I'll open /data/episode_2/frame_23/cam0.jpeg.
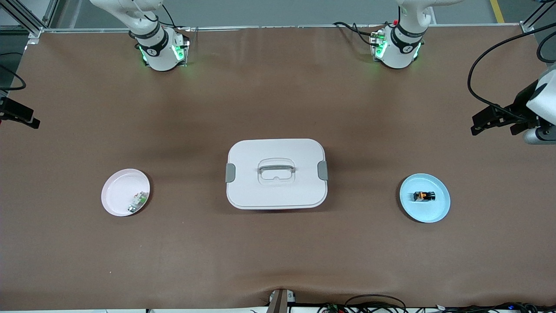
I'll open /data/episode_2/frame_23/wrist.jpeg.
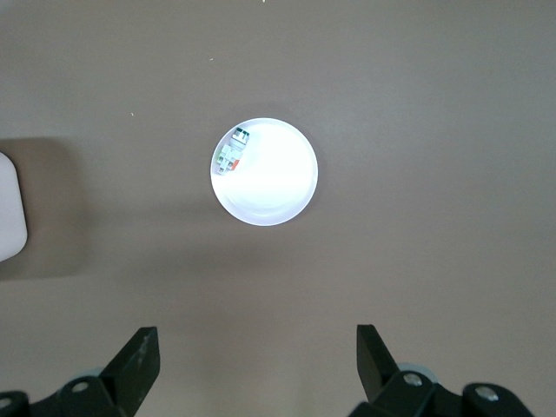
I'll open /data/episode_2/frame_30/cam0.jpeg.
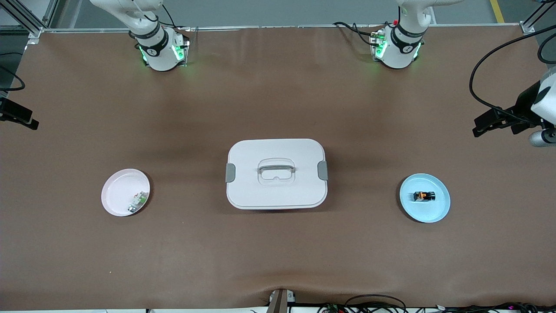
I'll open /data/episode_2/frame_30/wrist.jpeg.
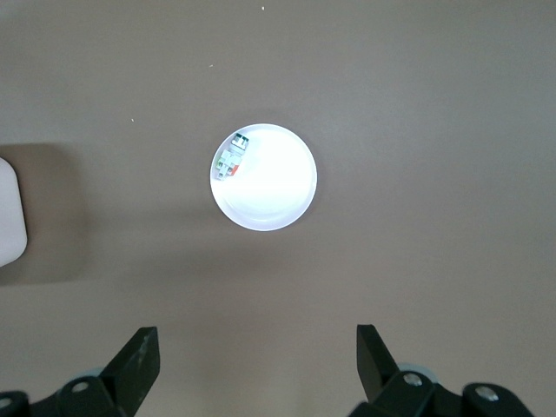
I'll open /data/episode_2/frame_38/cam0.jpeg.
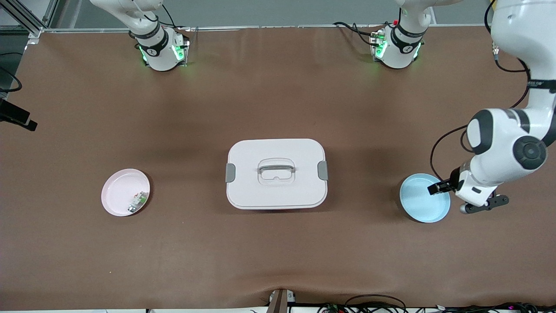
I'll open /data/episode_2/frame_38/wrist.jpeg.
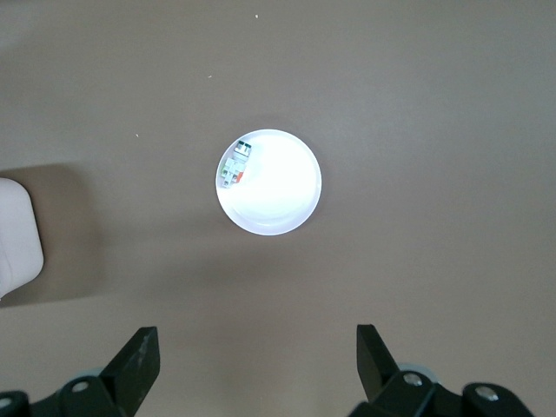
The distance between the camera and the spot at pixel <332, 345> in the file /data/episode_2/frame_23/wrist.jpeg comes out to 638 millimeters.
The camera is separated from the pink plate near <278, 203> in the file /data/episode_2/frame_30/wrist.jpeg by 599 millimeters.
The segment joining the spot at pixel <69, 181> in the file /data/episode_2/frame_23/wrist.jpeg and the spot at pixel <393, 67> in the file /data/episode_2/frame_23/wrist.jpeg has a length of 604 millimeters.
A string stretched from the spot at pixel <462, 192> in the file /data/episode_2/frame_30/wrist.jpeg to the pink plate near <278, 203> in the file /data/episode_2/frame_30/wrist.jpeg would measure 327 millimeters.
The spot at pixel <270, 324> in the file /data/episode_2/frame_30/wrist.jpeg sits 633 millimeters from the camera.
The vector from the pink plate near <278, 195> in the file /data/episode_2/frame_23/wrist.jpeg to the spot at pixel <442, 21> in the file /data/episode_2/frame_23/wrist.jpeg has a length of 398 millimeters.
